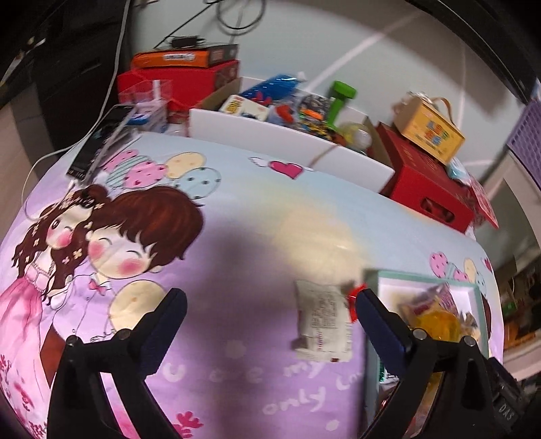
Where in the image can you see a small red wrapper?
(353, 296)

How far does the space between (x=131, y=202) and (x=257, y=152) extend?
9.42 inches

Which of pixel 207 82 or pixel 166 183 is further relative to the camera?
pixel 207 82

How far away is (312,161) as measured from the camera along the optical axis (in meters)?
0.366

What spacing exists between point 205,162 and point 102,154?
7.11 inches

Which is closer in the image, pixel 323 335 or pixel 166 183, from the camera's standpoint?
pixel 323 335

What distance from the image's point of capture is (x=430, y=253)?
295mm

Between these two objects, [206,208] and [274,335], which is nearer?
[274,335]

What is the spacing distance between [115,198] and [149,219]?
73 mm

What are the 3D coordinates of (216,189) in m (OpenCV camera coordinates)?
(-0.071, -0.057, 0.267)

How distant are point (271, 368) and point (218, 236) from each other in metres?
0.151

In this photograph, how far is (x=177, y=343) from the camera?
0.515 ft

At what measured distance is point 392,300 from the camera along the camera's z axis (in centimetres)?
22.6

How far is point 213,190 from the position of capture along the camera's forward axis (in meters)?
0.266

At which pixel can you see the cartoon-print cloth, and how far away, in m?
[257, 230], 0.246 m

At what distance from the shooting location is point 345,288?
0.227 metres

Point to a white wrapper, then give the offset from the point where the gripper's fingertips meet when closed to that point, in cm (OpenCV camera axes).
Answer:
(323,323), offset (5.3, 5.3, 5.3)

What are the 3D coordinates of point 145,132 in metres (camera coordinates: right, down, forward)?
(-0.244, -0.196, 0.321)

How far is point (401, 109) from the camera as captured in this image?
46.0 cm

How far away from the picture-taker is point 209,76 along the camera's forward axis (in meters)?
0.360
